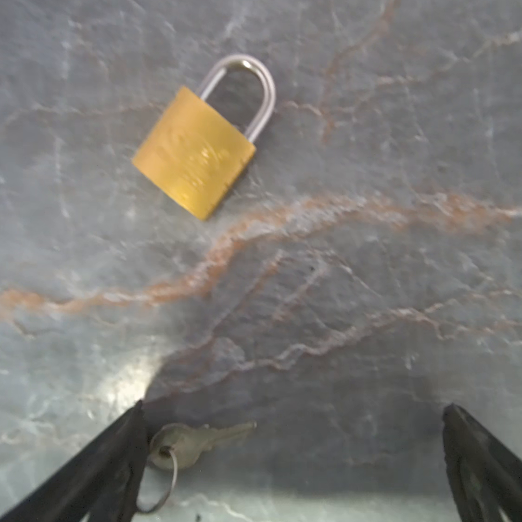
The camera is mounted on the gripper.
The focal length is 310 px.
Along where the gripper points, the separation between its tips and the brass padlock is 1 in.
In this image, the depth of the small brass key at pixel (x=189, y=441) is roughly 4 in.
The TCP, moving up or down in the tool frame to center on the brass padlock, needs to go 3 in up.
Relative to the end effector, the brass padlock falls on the left.
